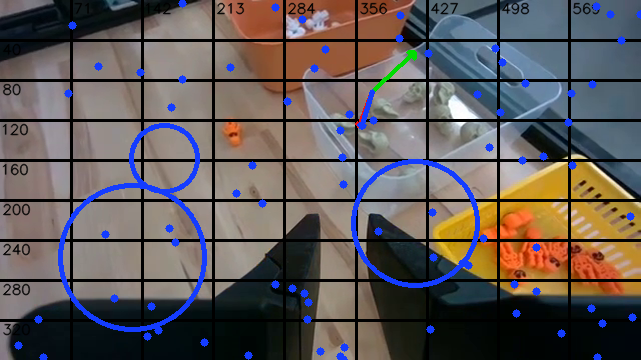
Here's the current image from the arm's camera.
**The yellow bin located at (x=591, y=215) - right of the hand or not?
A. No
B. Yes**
B.

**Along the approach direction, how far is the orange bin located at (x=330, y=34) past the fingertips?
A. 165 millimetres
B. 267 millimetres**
B.

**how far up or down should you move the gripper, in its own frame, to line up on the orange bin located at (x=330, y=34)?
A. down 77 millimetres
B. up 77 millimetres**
B.

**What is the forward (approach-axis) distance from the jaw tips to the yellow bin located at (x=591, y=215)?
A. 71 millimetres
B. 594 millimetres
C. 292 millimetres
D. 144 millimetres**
D.

